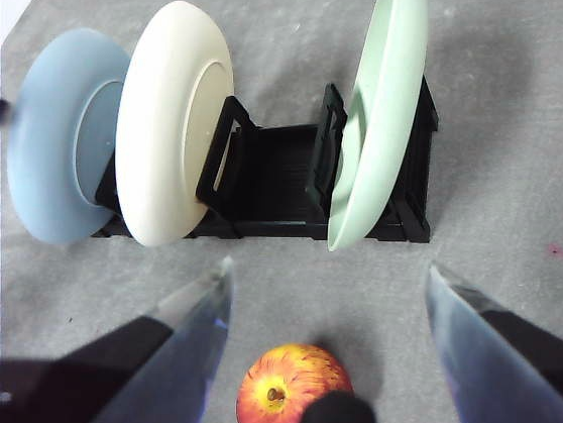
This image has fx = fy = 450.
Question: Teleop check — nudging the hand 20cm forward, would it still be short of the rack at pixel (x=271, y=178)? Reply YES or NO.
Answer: YES

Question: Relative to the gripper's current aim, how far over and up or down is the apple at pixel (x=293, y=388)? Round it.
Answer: Roughly 2cm to the left and 14cm down.

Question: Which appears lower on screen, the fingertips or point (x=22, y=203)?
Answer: The fingertips are lower in the picture.

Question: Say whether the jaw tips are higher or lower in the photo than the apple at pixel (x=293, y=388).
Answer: The jaw tips are higher in the photo.

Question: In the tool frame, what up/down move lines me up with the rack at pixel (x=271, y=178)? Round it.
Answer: It's 8cm down.

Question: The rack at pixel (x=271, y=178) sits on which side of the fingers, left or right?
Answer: I'd say left.

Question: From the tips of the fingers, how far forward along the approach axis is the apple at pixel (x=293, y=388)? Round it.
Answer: Still 10cm.

